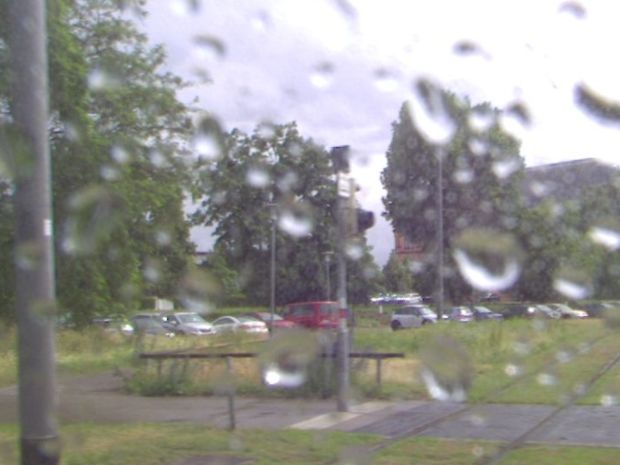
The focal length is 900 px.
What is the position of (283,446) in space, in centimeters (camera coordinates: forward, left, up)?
(996, 29, -231)

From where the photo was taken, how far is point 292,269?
73337mm

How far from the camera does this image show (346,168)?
13.6m

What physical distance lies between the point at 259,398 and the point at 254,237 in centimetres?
6239

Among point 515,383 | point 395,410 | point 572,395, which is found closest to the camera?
point 395,410

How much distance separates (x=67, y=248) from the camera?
27.2 metres

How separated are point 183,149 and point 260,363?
14002 mm

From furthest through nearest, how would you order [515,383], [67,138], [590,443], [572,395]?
[67,138], [515,383], [572,395], [590,443]

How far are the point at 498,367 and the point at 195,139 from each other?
1534 cm

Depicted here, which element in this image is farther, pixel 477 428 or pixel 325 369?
pixel 325 369

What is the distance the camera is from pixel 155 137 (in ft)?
103

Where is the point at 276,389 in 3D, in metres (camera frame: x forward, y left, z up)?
(15.85, 0.59, -2.69)

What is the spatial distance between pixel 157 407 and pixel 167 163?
1828cm

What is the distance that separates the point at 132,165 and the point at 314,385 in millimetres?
17476

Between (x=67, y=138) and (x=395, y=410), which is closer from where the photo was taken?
(x=395, y=410)

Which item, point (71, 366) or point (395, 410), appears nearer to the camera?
point (395, 410)

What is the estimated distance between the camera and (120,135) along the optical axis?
29944mm

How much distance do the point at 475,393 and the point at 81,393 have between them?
714cm

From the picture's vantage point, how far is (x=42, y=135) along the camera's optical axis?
8021 mm

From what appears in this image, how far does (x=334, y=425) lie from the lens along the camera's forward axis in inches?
461

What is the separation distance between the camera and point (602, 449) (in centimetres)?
944

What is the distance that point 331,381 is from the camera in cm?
1573

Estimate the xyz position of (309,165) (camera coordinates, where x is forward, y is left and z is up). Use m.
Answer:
(74.24, -0.06, 5.12)
